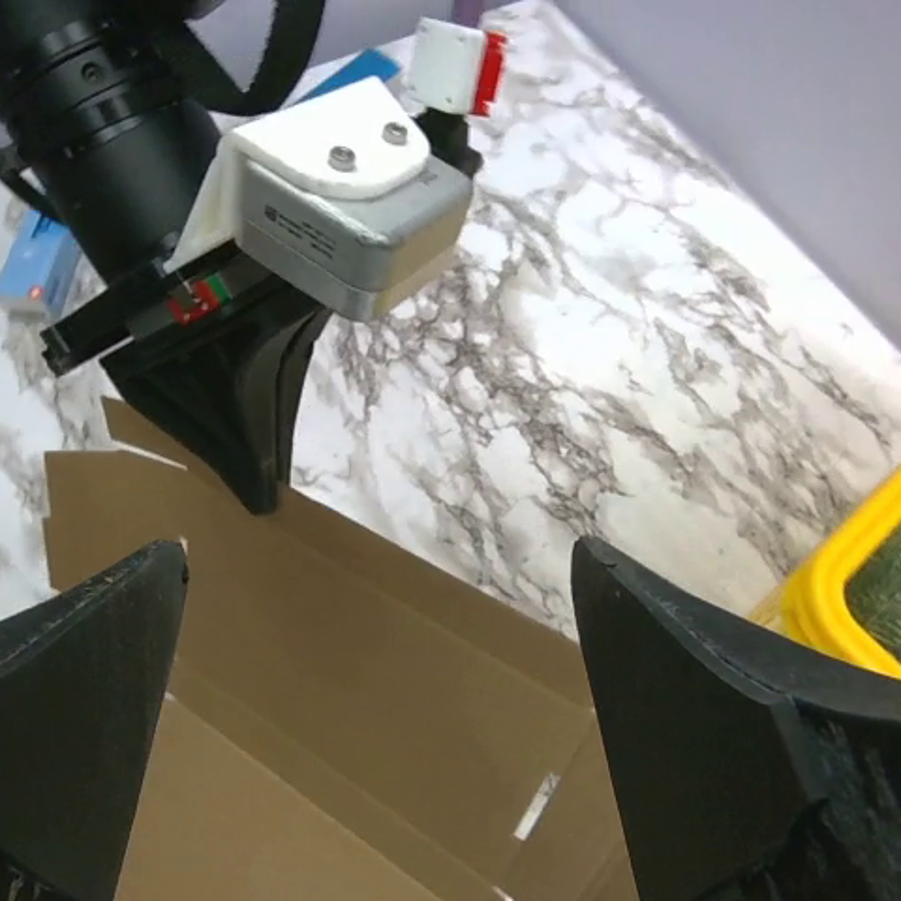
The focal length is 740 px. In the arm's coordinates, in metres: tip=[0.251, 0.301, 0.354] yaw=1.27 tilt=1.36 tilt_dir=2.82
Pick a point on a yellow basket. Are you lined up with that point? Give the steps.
Yellow basket: pixel (809, 610)
Spot straight below the gripper: (355, 712)
Offset right in the image ≈ 0.156 m
Offset up in the image ≈ 0.017 m
Image right, in the arm's axes = (cos(yaw), sin(yaw)) = (cos(1.27), sin(1.27)) = (0.296, 0.955)
Image up, in the arm's axes = (-sin(yaw), cos(yaw)) = (-0.955, 0.296)
Move = offset right * image right + offset up * image up = 0.156 * (0.296, 0.955) + 0.017 * (-0.955, 0.296) = (0.030, 0.154) m
Target = tip + move = (0.251, 0.301) + (0.030, 0.154) = (0.281, 0.455) m
Length of the move = sqrt(0.030^2 + 0.154^2) = 0.157 m
Lined up (within 0.02 m)? 0.157 >= 0.02, so no
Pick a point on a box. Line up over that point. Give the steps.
Box: pixel (368, 721)
Spot straight below the gripper: (355, 712)
Offset right in the image ≈ 0.006 m
Offset up in the image ≈ -0.003 m
Image right, in the arm's axes = (cos(yaw), sin(yaw)) = (cos(1.27), sin(1.27)) = (0.296, 0.955)
Image up, in the arm's axes = (-sin(yaw), cos(yaw)) = (-0.955, 0.296)
Move = offset right * image right + offset up * image up = 0.006 * (0.296, 0.955) + (-0.003) * (-0.955, 0.296) = (0.005, 0.005) m
Target = tip + move = (0.251, 0.301) + (0.005, 0.005) = (0.256, 0.306) m
Length of the move = sqrt(0.005^2 + 0.005^2) = 0.007 m
Lined up to begin with (within 0.02 m)? 0.007 < 0.02, so yes
